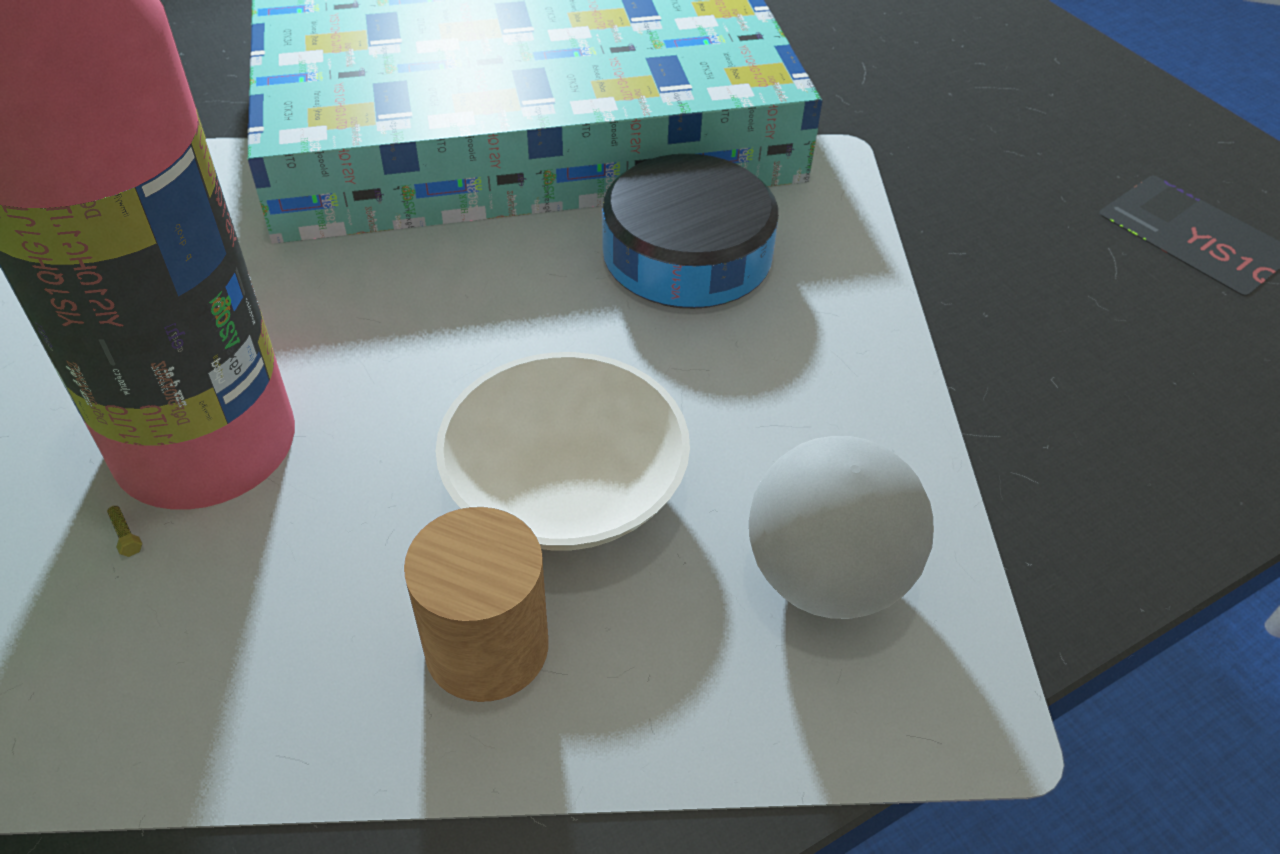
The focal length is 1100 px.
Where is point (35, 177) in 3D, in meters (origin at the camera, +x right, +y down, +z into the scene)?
(-0.177, -0.073, 0.321)

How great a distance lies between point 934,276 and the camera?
54.9cm

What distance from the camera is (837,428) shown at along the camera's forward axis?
47.8 centimetres

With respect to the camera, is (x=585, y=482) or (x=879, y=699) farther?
(x=585, y=482)

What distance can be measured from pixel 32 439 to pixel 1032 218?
0.494 m

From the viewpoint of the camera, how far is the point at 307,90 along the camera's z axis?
21.72 inches

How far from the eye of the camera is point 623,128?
54.4cm

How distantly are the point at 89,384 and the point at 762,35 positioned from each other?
39.0 cm

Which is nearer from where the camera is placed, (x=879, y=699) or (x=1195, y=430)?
(x=879, y=699)

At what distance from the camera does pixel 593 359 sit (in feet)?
1.513

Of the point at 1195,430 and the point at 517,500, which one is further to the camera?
the point at 1195,430

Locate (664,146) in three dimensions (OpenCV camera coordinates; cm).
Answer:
(1.2, -14.3, 55.8)

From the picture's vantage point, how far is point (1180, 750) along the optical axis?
1370mm

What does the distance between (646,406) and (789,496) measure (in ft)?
0.316

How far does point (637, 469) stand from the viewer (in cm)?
45.2

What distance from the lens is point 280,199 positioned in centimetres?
53.3

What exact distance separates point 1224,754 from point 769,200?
1.191 m
